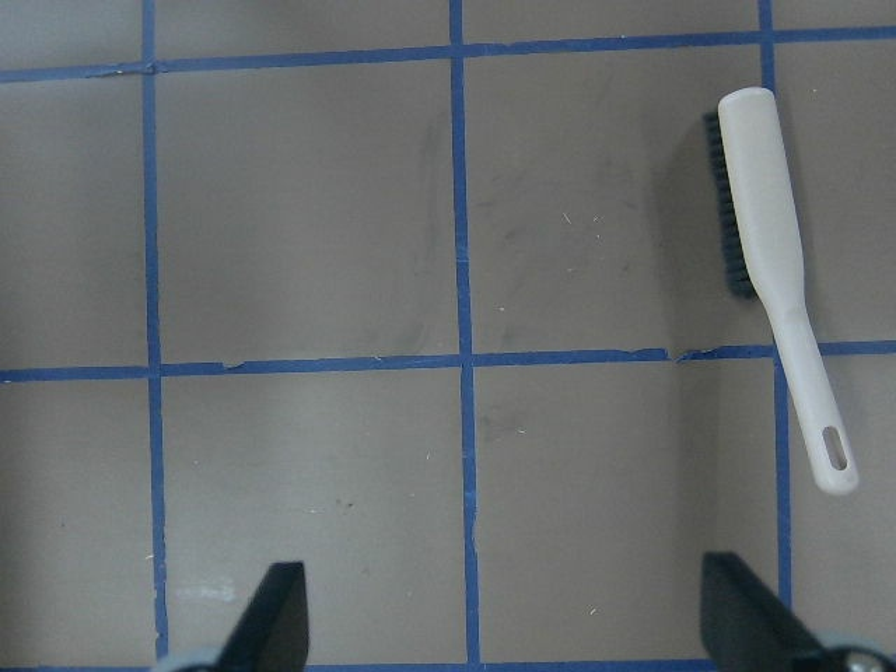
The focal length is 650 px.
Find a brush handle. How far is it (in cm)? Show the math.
Location: (822, 427)
Edge pixels: (789, 310), (841, 493)
Size in the image = sqrt((841 - 789)^2 + (493 - 310)^2) = 190 px
Actual size: about 12.0 cm
Distance from the camera = focal length * actual size / size in the image = 650 * 12.0 / 190 = 41.1 cm
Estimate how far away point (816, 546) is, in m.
0.488
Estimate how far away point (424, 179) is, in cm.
49.8
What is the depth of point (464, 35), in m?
0.497
